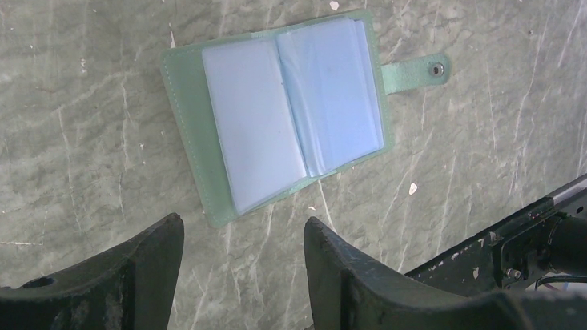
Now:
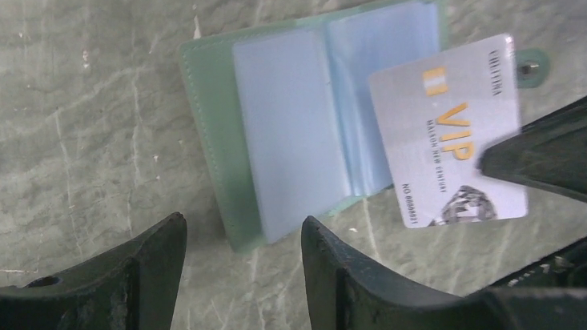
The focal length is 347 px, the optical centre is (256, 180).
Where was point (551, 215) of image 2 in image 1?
[481, 195]
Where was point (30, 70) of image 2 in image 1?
[38, 74]
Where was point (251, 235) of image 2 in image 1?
[224, 212]
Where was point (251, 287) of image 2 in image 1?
[227, 259]
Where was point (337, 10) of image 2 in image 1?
[285, 26]
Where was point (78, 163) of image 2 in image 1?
[77, 150]
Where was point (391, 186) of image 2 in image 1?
[340, 169]
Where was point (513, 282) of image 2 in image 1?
[455, 255]
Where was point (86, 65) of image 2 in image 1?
[84, 70]
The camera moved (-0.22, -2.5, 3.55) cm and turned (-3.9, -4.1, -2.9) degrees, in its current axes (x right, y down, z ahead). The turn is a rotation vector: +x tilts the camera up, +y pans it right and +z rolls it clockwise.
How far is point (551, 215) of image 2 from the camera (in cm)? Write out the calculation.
Match in image 1: (481, 195)
Lens distortion: small
With the camera's turn undone = (481, 195) rotated by (3.9, 4.1, 2.9) degrees = (517, 184)
Disparity in x = 517 - 551 = -34 px
Pixels from centre = 517 - 256 = 261 px
Depth = (focal length * move right - pixels from centre * move ahead) / disparity = (347 * (-0.22) - 261 * 3.55) / (-34) = (-76.34 - 926.55) / (-34) = -1002.89 / (-34) = 29.5 cm
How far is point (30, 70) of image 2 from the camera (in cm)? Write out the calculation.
Match in image 1: (38, 74)
Lens distortion: small
With the camera's turn undone = (38, 74) rotated by (3.9, 4.1, 2.9) degrees = (73, 42)
Disparity in x = 73 - 30 = 43 px
Pixels from centre = 73 - 256 = -183 px
Depth = (focal length * move right - pixels from centre * move ahead) / disparity = (347 * (-0.22) - (-183) * 3.55) / 43 = (-76.34 - (-649.65)) / 43 = 573.31 / 43 = 13.3 cm
